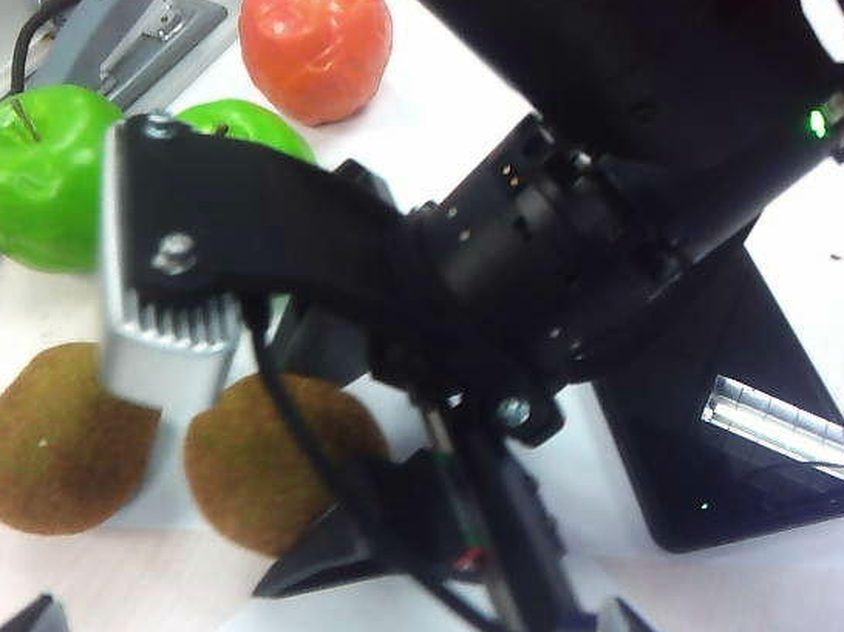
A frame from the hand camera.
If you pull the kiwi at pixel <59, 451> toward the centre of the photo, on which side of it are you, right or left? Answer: Right.
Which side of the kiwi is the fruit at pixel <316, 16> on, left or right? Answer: Right.
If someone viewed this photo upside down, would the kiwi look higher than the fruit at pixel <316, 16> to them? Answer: Yes.
